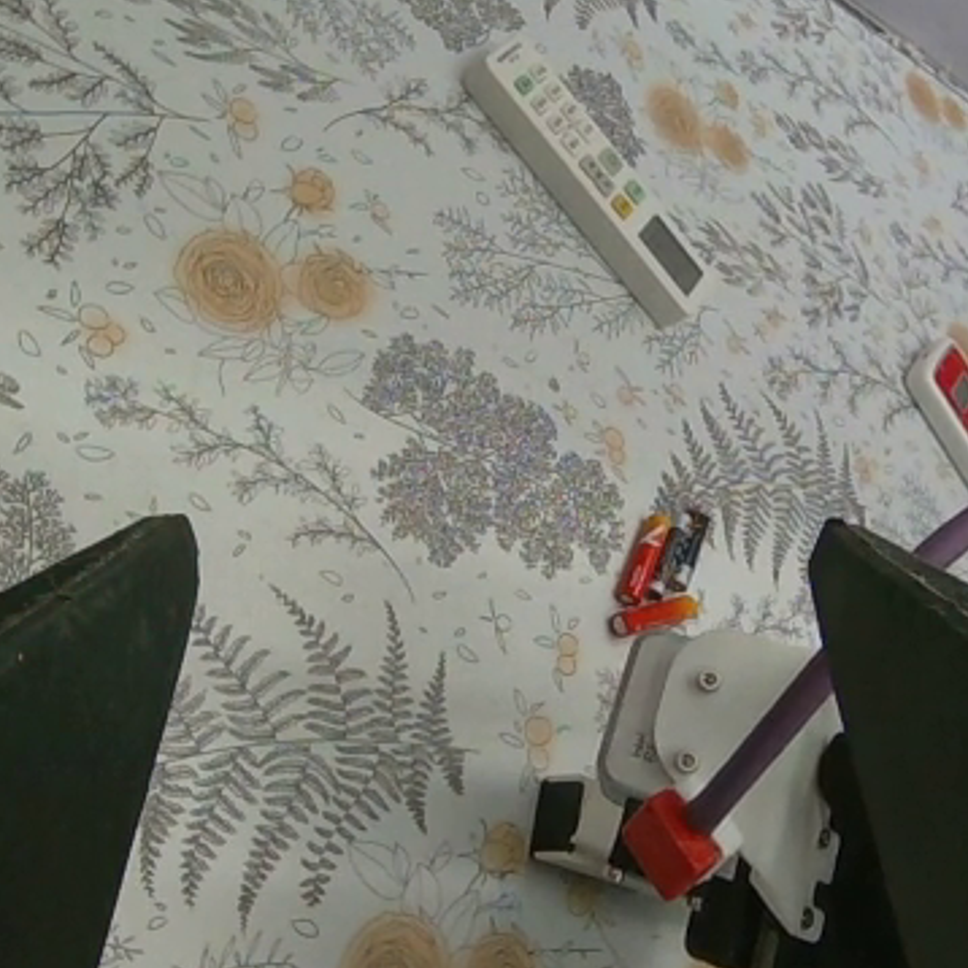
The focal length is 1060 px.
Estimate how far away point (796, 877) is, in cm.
25.9
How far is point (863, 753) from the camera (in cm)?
12.9
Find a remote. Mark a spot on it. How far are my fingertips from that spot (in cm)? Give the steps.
Where the fingertips would meet: pixel (504, 546), depth ≈ 14.9 cm
Remote: pixel (520, 90), depth ≈ 46.6 cm
Ahead = object depth - fingertip depth = 46.6 - 14.9 = 31.7 cm
Right of the fingertips ≈ 0.4 cm
Down from the fingertips ≈ -16.2 cm
Total distance = √(ahead² + right² + down²) = √(31.7² + 0.4² + (-16.2)²) = 35.6 cm
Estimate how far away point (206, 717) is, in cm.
32.2
